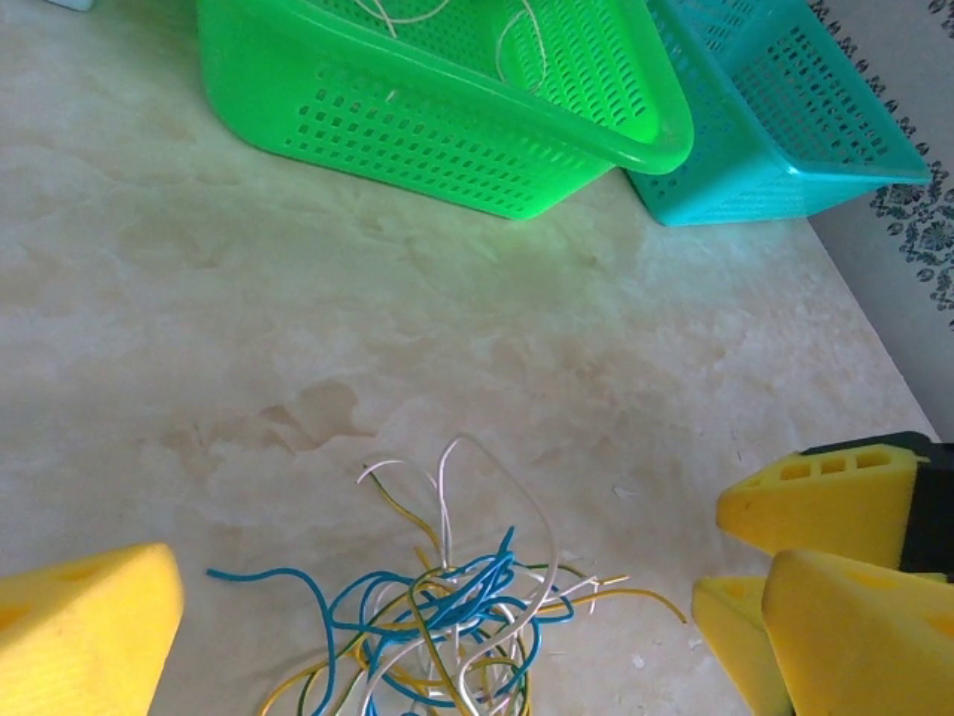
Which side of the fingers is the green basket at 447,120 on, and how far over? (in mm) Tell me briefly.

Roughly 11 millimeters left for the green basket at 447,120.

The green basket at 447,120 — depth? (in mm) Tell me briefly.

I'd estimate 251 millimeters.

